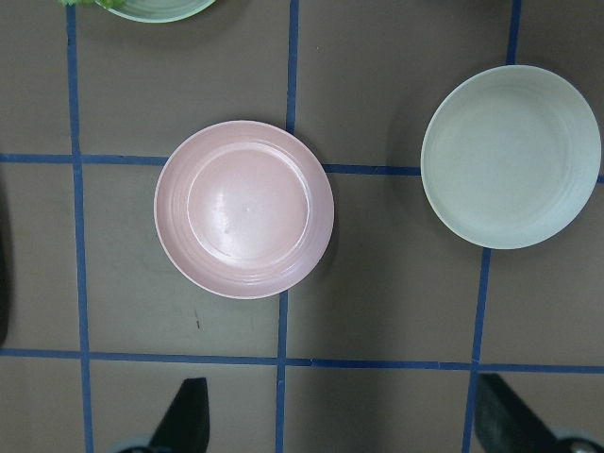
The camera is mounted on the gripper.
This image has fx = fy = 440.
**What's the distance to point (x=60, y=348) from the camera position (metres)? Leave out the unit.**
0.539

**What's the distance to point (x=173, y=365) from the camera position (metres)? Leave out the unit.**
0.545

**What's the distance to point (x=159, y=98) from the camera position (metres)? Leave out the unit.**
0.491

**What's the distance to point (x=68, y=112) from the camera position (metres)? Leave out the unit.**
0.492

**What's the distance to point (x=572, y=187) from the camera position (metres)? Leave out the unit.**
0.499

